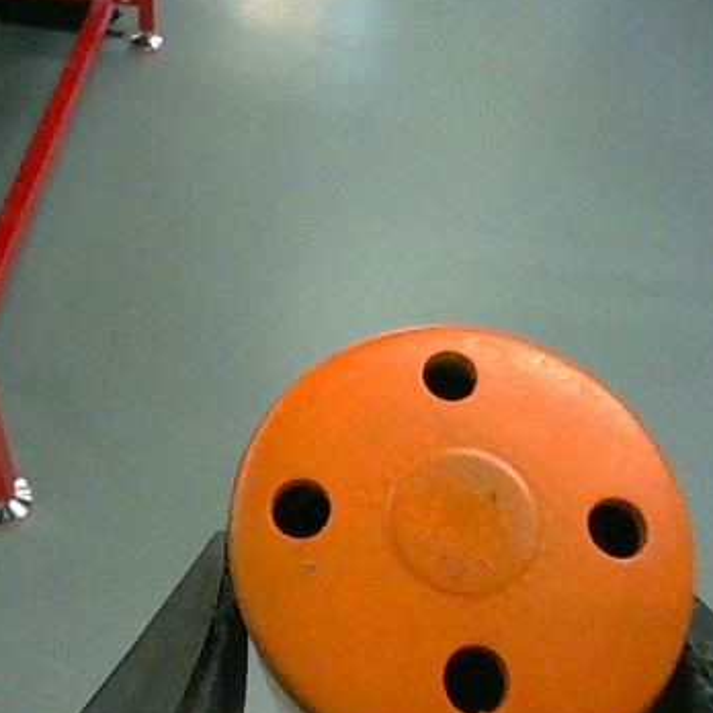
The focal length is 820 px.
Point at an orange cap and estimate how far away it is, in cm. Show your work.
Position in the image: (464, 550)
Opposite edges: (230, 556), (691, 556)
Apparent size = 691 − 230 = 461 px
Real size ≈ 4.1 cm
Depth = focal length × real size ÷ apparent size = 820 × 4.1 ÷ 461 = 7.3 cm
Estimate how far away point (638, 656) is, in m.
0.07
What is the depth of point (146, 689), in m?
0.07
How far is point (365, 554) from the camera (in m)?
0.07
